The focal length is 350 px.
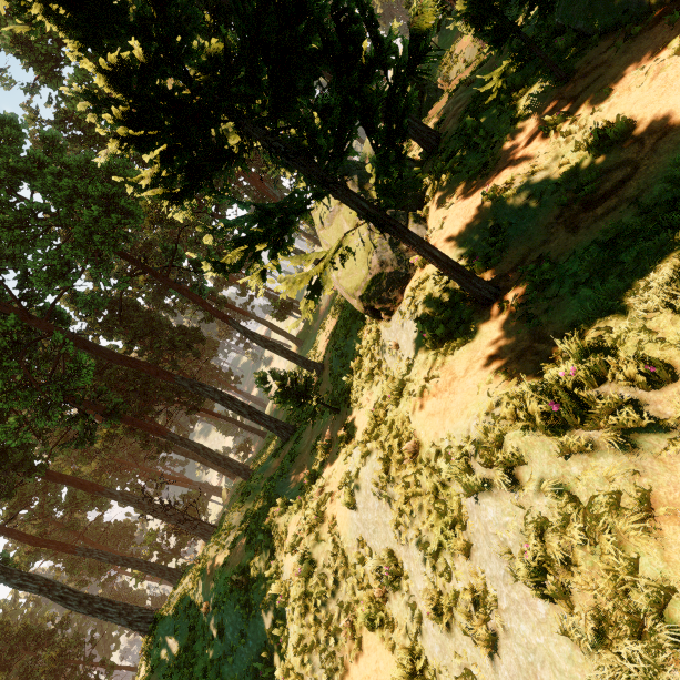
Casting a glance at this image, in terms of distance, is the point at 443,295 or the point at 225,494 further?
the point at 225,494

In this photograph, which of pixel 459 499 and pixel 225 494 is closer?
pixel 459 499

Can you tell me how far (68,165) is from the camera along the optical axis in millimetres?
16716

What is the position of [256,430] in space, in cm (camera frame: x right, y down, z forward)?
(-996, 1096, 4290)

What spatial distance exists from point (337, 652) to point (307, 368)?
47.4ft

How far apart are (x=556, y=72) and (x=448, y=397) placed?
739 centimetres

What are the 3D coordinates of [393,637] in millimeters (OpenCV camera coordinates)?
(1043, 5757, 6875)

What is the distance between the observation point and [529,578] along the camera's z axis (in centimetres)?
331

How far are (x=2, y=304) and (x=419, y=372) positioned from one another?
69.3 ft

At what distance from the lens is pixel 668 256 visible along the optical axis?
13.8 ft

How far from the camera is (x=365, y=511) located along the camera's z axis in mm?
8134

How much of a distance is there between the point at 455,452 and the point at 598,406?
166 centimetres

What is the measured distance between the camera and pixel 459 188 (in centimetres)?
948

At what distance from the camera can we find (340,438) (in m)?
12.8

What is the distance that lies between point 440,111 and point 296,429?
16.8 meters

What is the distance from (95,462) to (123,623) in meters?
40.9

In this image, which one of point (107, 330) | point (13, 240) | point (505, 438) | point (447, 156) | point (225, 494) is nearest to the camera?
point (505, 438)

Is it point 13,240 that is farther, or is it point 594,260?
point 13,240

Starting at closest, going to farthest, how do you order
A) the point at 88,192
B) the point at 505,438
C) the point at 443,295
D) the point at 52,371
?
the point at 505,438 → the point at 443,295 → the point at 88,192 → the point at 52,371

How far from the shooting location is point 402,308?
10.0 meters

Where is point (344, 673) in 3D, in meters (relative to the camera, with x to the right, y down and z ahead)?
(0.11, 7.23, 7.70)

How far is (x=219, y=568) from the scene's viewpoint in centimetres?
1477

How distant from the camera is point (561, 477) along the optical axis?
337 cm
